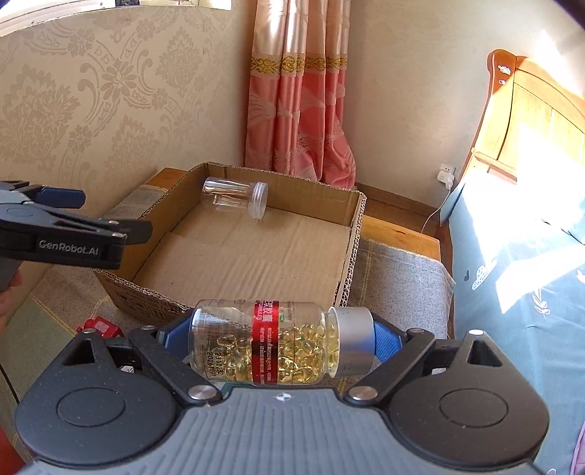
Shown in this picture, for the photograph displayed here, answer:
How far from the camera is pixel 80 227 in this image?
12.2 cm

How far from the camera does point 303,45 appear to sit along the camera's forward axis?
640 millimetres

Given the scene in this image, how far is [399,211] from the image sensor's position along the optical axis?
4.600ft

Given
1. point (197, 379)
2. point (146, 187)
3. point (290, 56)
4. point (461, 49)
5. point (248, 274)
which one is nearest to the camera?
point (197, 379)

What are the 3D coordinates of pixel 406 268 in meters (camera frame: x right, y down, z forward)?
(0.180, 0.026, 0.368)

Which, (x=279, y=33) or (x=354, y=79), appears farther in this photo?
(x=354, y=79)

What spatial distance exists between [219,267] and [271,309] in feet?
0.719

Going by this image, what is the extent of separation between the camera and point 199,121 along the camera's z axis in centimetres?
61.8

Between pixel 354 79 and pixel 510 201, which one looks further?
pixel 354 79

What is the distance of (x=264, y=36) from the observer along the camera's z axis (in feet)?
1.980

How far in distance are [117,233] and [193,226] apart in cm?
23.8

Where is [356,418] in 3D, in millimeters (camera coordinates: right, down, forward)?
(15, 35, 48)

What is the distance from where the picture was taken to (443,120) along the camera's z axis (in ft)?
3.430

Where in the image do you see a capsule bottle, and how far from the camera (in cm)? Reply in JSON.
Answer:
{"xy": [267, 344], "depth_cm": 10.8}

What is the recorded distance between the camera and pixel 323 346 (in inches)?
4.38

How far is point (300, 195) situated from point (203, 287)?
19.2cm

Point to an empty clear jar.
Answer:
(234, 199)

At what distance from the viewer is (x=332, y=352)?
111mm

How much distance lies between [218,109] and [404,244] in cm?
59.8

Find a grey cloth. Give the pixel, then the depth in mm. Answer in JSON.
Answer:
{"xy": [399, 270], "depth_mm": 363}

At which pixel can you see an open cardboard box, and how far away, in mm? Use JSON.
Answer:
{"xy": [351, 205], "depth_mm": 380}
